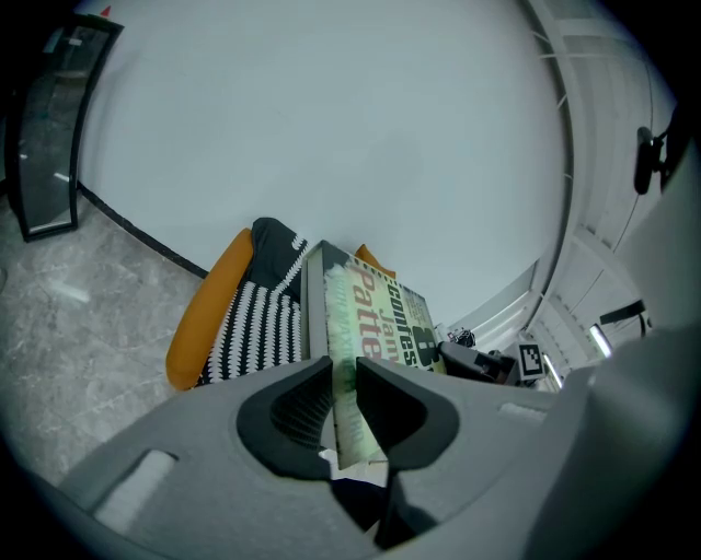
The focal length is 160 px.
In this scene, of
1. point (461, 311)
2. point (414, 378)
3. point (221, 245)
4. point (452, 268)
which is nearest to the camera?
point (414, 378)

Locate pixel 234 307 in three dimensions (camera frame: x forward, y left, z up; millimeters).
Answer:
(620, 483, -126)

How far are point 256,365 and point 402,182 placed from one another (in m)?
1.004

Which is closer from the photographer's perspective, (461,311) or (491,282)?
(491,282)

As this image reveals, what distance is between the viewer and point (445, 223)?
867mm

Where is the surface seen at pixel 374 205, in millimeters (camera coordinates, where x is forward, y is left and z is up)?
(764, -126, 361)

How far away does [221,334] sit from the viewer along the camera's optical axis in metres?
0.507

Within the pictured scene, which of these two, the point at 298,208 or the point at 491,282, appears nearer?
the point at 298,208

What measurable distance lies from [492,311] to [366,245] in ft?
6.727

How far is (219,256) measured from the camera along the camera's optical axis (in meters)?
0.797

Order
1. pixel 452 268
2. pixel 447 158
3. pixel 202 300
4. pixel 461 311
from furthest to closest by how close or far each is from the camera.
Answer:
pixel 461 311 > pixel 452 268 > pixel 447 158 > pixel 202 300

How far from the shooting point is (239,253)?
60.0cm

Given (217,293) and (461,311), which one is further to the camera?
(461,311)

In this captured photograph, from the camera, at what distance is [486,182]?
2.337ft

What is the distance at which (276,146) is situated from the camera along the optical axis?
0.531 m

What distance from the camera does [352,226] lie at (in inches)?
32.51

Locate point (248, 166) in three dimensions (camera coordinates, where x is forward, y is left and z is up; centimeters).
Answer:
(55.6, 42.3, 47.5)

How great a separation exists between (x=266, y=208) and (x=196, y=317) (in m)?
0.555

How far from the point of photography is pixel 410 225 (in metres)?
0.856

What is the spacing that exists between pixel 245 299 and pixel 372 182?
2.621 feet

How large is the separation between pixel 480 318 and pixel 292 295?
2209mm

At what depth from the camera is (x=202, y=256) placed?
0.772 metres

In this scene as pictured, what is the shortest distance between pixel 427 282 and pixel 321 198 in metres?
0.934
